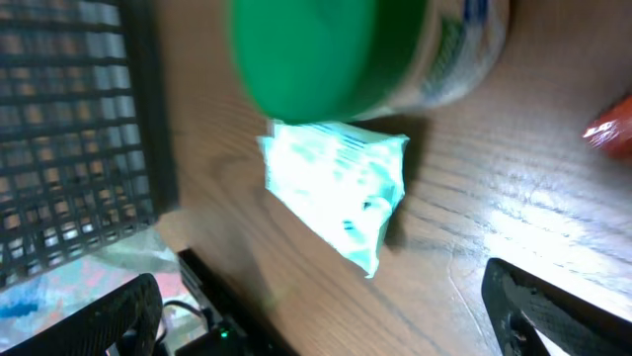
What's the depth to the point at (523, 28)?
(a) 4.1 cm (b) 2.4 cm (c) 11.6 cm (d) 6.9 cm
(c) 11.6 cm
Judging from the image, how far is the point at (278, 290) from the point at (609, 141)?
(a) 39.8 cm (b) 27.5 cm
(b) 27.5 cm
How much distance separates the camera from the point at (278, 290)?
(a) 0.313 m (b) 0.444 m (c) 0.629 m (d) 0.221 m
(a) 0.313 m
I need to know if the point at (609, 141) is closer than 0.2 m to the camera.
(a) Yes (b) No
(a) Yes
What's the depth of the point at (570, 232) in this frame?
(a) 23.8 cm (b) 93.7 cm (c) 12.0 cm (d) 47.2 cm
(c) 12.0 cm
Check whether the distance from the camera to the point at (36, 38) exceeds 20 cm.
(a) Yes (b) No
(a) Yes
